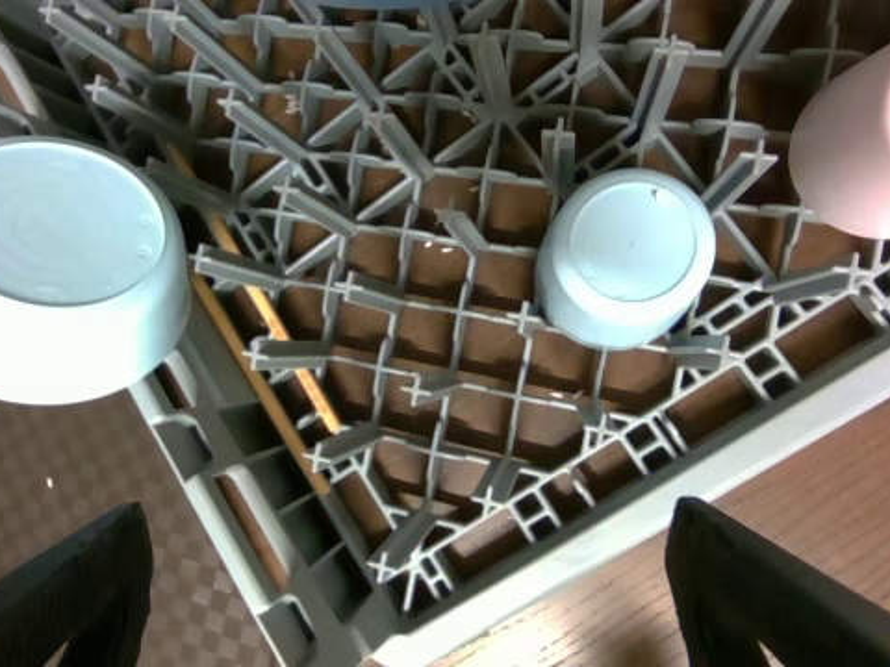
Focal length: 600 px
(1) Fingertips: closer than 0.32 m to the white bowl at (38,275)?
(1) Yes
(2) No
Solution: (1) Yes
